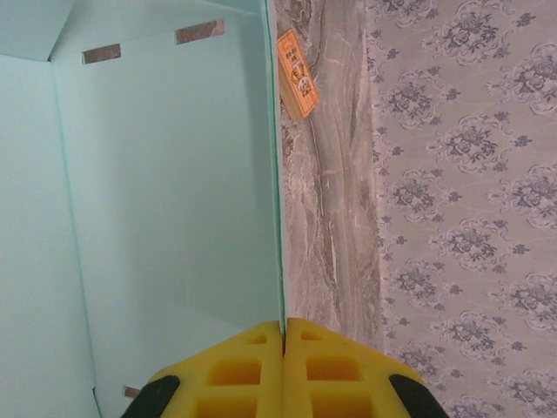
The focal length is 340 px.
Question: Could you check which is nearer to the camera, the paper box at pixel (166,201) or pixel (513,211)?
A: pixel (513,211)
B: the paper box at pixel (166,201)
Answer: B: the paper box at pixel (166,201)

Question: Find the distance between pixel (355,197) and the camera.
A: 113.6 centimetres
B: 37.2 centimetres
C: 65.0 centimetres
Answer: B: 37.2 centimetres

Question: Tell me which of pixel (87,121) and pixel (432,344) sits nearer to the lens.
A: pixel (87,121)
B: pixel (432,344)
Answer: A: pixel (87,121)

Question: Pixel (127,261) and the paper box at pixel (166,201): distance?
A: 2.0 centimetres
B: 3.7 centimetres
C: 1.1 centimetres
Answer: B: 3.7 centimetres

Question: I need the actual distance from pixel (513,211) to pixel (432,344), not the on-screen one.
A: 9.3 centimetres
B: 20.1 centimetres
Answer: B: 20.1 centimetres

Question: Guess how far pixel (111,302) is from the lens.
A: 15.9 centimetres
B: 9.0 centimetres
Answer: A: 15.9 centimetres

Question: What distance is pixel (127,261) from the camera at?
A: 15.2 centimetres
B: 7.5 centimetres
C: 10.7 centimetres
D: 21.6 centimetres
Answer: A: 15.2 centimetres

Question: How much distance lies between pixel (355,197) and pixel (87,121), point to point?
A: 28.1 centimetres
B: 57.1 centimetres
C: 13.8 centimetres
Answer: A: 28.1 centimetres

